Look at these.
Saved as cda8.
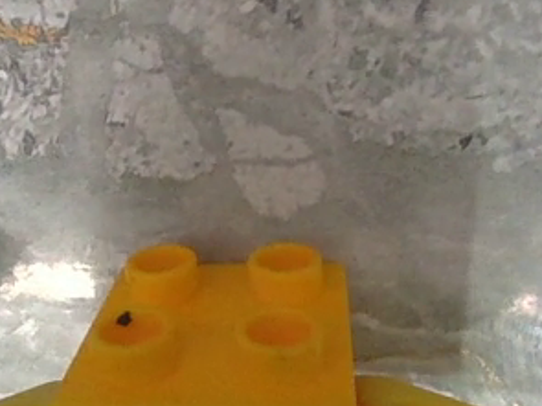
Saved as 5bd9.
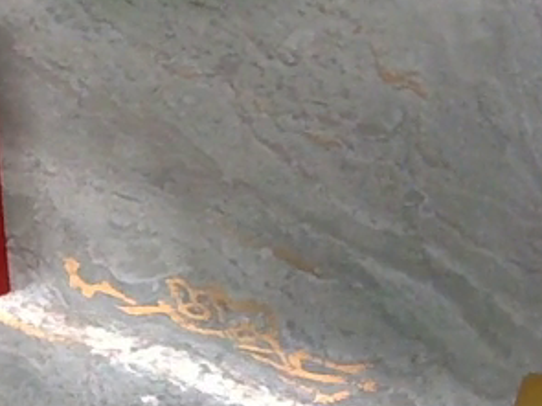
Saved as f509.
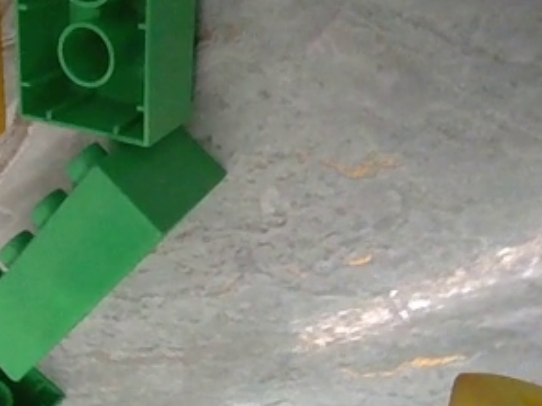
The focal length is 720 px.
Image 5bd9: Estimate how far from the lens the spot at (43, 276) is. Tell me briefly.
Approximately 6.9 inches.
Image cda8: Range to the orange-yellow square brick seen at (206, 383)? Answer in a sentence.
Its depth is about 3.1 inches.
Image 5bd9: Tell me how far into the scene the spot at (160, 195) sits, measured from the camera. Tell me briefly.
6.7 inches, roughly.
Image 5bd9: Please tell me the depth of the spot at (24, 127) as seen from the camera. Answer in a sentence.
I'd say 6.9 inches.
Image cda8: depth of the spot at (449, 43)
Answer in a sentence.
The depth is 3.5 inches.
